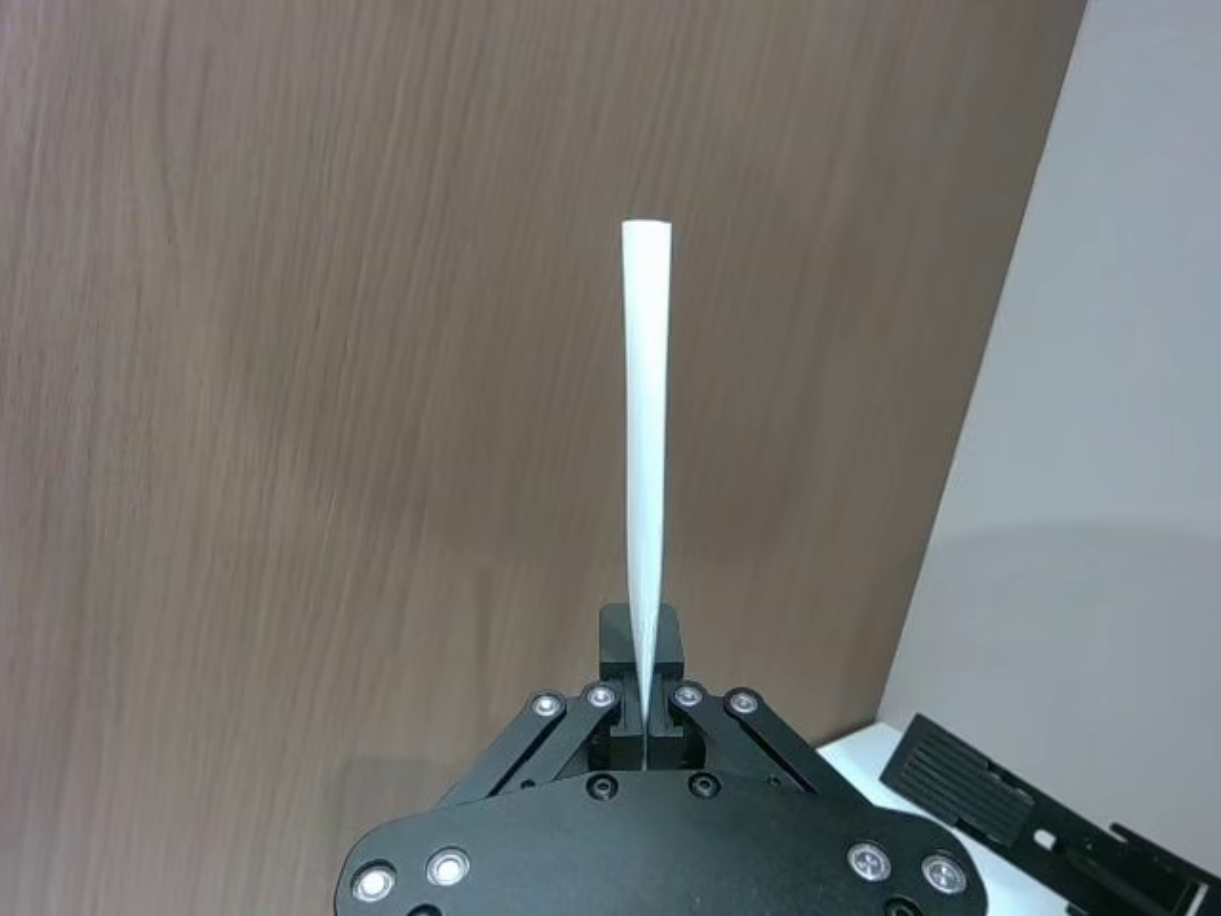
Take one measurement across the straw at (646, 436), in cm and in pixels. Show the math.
Actual size ~ 10.3 cm
Edges: (646, 220), (646, 724)
Apparent size = 724 - 220 = 504 px
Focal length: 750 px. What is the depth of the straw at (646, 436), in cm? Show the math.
Depth = focal length * actual size / apparent size = 750 * 10.3 / 504 = 15.3 cm
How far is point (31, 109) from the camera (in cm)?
19.7
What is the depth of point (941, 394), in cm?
63.1
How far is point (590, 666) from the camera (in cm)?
42.7
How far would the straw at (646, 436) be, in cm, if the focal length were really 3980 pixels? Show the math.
Depth = focal length * actual size / apparent size = 3980 * 10.3 / 504 = 81.3 cm
